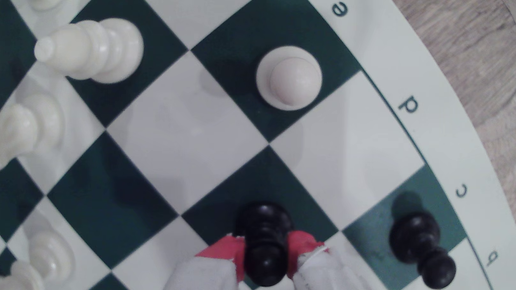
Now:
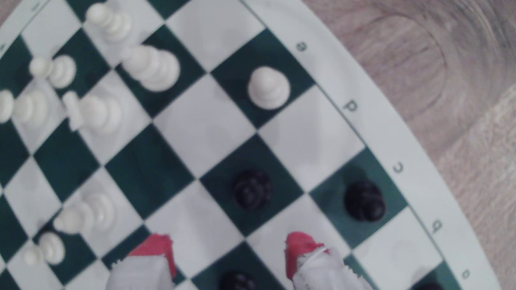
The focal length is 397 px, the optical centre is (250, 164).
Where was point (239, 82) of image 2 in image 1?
[242, 65]
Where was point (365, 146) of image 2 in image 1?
[425, 164]
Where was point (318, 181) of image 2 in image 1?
[357, 215]
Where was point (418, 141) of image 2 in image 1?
[487, 155]
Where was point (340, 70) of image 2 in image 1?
[395, 51]
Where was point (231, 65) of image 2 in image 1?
[228, 36]
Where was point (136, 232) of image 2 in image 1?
[102, 282]
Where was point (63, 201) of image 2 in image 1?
[6, 239]
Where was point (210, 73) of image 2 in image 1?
[193, 50]
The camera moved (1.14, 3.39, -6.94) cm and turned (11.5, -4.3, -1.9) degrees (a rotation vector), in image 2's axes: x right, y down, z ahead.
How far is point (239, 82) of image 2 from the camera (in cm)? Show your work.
Match in image 1: (242, 65)
Lens distortion: small
With the camera's turn undone = (242, 65) rotated by (-11.5, 4.3, 1.9) degrees = (274, 147)
Disparity in y = 147 − 82 = 65 px
Pixels from centre = 147 − 164 = -17 px
Depth = (focal length × move down − pixels from centre × move ahead) ÷ disparity = (397 × 3.39 − (-17) × (-6.94)) ÷ 65 = (1345.83 − 117.98) ÷ 65 = 1227.85 ÷ 65 = 18.9 cm
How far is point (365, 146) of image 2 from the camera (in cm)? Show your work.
Match in image 1: (425, 164)
Lens distortion: too large to triangulate
Depth by eye ≈ 18.2 cm
